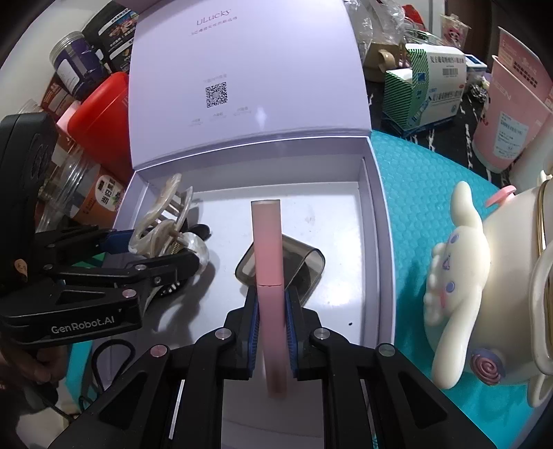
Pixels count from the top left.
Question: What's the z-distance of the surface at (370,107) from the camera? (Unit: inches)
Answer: Roughly 8.5 in

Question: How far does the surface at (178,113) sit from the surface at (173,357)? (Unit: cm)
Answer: Roughly 17.8 cm

